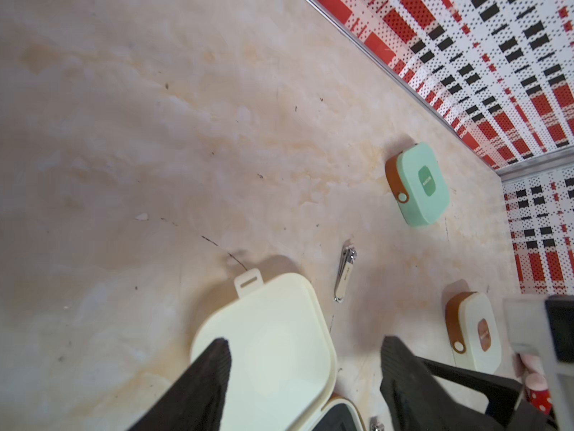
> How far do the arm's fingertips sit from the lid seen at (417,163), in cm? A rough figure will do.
About 33 cm
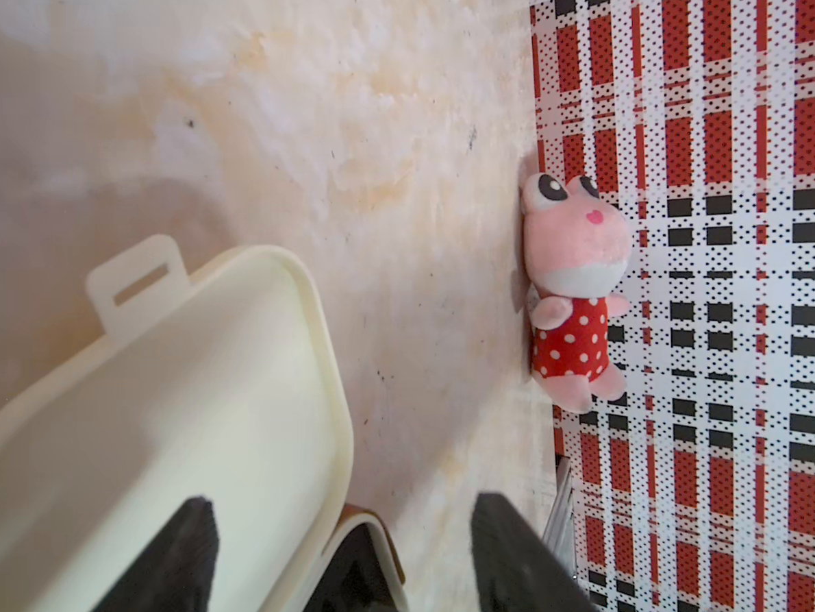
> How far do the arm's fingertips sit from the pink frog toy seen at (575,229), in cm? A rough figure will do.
About 37 cm
